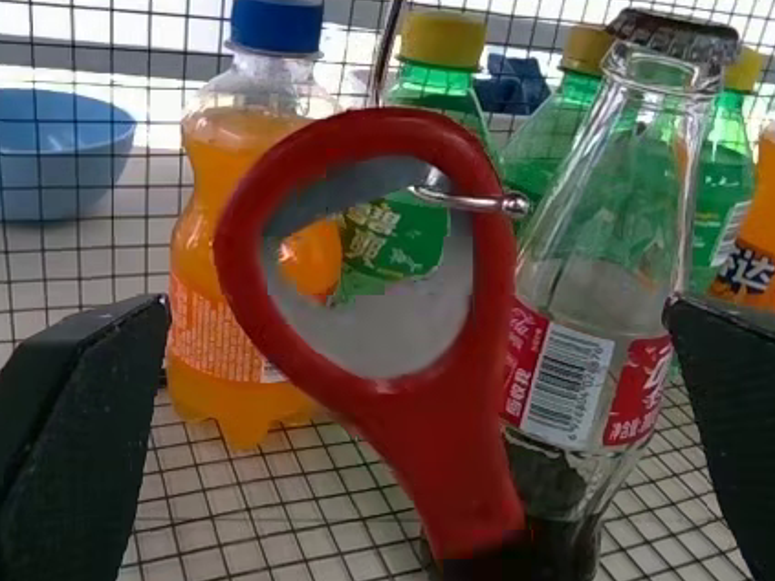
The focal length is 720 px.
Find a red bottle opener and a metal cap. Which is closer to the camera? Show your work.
Red bottle opener: pixel (425, 413), depth ~ 13.2 cm
Metal cap: pixel (695, 41), depth ~ 16.5 cm
Compare the depths: 13.2 < 16.5
Answer: red bottle opener
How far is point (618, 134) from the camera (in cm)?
17.7
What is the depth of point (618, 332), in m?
0.18
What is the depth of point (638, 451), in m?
0.19
